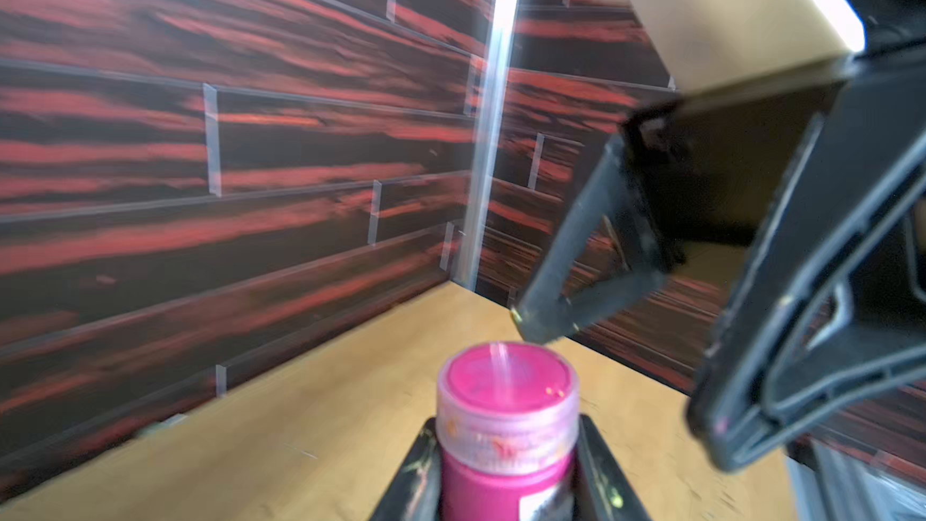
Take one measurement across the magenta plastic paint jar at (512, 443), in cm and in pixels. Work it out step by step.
Physical size ≈ 2.8 cm
Endpoints: (440, 443), (575, 443)
Size in pixels = 575 - 440 = 135 px
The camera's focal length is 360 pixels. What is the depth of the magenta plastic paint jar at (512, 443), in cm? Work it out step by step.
Depth = focal length · physical size / size in pixels = 360 · 2.8 / 135 = 7.5 cm
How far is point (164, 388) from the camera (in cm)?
41.5
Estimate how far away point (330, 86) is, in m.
0.469
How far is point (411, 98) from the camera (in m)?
0.598
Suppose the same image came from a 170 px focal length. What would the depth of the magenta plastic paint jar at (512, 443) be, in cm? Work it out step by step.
Depth = focal length · physical size / size in pixels = 170 · 2.8 / 135 = 3.5 cm
